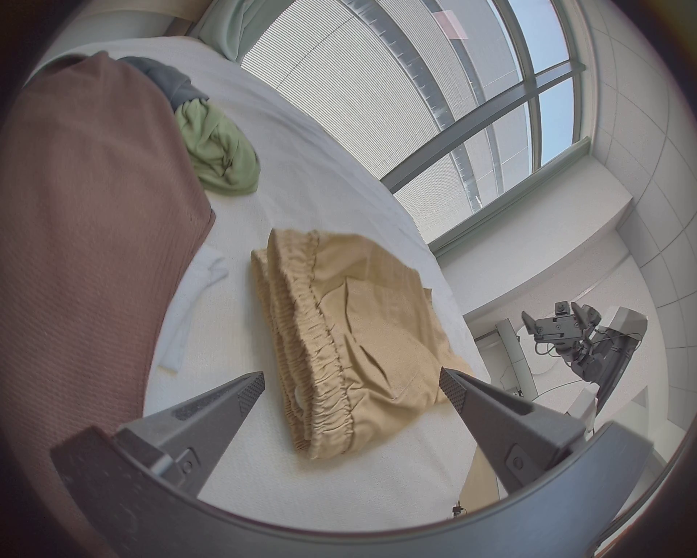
Q1. If you stretched a string from pixel (362, 408) straight to pixel (361, 372), how long would it be in cm?
A1. That's roughly 2.4 cm.

Q2. Range to pixel (505, 261) in cm?
A2. It's 161.8 cm away.

Q3. Find the depth of pixel (361, 372). Answer in cm.
A3. Looks like 12.4 cm.

Q4. Of pixel (451, 207) and pixel (362, 408), which lies nearer to the camera?
A4. Going with pixel (362, 408).

Q5. Depth-wise, pixel (289, 380) or pixel (198, 366): which comes first?
A5. That would be pixel (198, 366).

Q6. I need the actual distance from pixel (289, 380) to pixel (198, 366), not the on-screen one. Answer in cm.
A6. Best guess: 5.6 cm.

Q7. From this vantage point, how far off is pixel (517, 300) in cm?
A7. About 194.4 cm from the camera.

